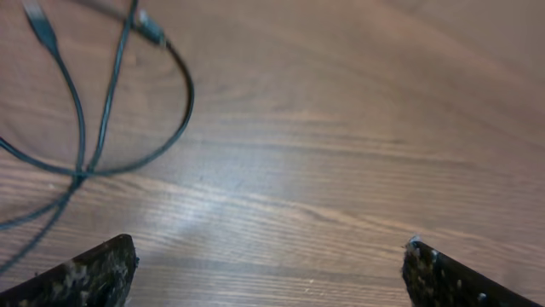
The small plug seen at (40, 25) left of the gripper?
yes
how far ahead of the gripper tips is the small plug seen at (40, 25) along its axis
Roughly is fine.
211 mm
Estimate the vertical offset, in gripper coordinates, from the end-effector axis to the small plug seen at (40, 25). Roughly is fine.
68 mm up
